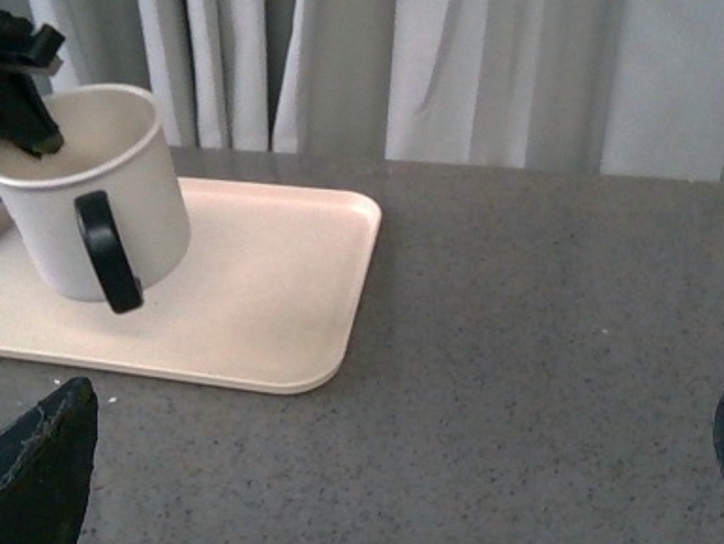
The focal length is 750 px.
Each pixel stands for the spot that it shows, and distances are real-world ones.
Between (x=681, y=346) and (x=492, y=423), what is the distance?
0.473 ft

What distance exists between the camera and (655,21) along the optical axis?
0.56m

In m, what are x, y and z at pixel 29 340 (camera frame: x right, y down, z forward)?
(-0.215, 0.044, 0.477)

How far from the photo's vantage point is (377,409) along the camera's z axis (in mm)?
431

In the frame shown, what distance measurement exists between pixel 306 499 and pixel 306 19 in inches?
15.67

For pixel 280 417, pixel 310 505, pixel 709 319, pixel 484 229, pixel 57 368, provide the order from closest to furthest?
pixel 310 505, pixel 280 417, pixel 57 368, pixel 709 319, pixel 484 229

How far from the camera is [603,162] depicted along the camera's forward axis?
65.7cm

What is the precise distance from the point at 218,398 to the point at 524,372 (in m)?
0.18

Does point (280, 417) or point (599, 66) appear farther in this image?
point (599, 66)

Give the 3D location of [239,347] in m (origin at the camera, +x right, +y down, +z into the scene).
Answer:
(-0.078, 0.048, 0.473)

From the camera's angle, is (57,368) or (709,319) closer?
(57,368)

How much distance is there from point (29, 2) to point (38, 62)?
0.37 meters

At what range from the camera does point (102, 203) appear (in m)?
0.40

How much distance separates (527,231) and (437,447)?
0.780 feet

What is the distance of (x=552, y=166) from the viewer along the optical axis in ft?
2.23

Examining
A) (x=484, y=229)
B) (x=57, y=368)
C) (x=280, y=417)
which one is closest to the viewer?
(x=280, y=417)

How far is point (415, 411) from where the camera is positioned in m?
0.43

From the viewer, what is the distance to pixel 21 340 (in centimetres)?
47.7

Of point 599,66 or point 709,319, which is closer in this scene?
point 709,319

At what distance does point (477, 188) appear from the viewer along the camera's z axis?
2.126ft

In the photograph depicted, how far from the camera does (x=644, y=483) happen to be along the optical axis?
0.39 m

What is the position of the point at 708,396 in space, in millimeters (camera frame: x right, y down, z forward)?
(201, 72, 440)

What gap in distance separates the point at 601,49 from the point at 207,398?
1.385 ft
